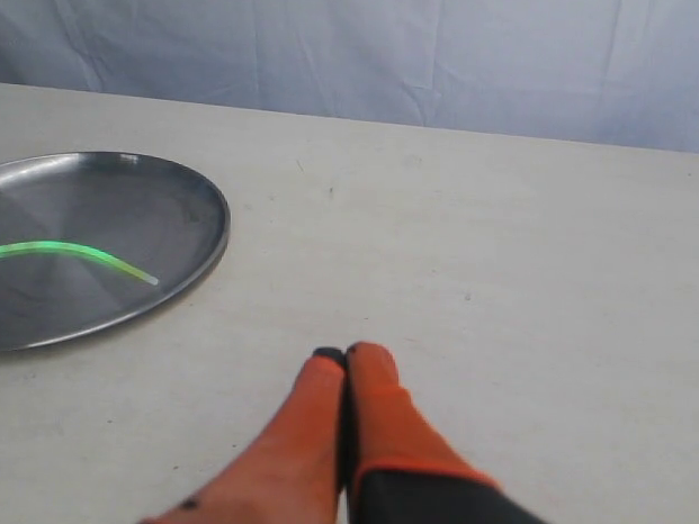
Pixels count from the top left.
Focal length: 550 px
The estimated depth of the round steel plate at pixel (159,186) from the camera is 503 millimeters.
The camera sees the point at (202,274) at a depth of 402 millimeters.
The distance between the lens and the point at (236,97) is 806 millimeters.
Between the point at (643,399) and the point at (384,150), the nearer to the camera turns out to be the point at (643,399).
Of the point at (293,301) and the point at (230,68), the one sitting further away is the point at (230,68).
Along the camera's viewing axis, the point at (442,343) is 373 millimeters out.
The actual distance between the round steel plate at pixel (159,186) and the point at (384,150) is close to 242 millimeters.
